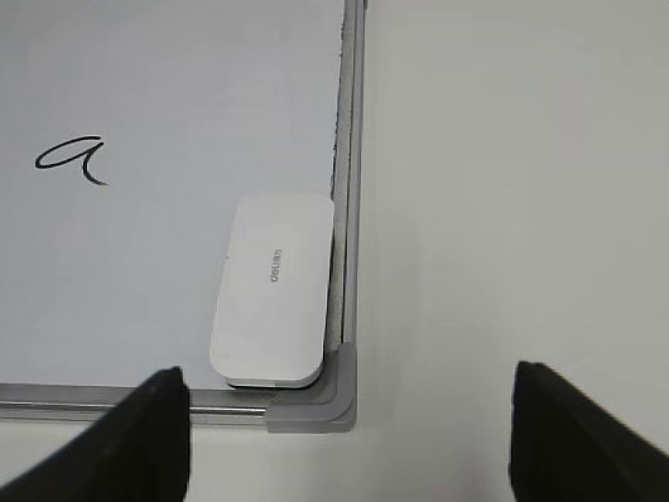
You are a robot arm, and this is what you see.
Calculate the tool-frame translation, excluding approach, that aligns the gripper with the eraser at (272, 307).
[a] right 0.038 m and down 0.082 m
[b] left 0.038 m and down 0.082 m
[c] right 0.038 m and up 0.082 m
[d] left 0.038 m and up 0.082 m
[b] left 0.038 m and down 0.082 m
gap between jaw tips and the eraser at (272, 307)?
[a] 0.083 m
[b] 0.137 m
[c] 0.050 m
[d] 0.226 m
[d] 0.226 m
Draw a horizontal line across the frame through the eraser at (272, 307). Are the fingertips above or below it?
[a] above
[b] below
[b] below
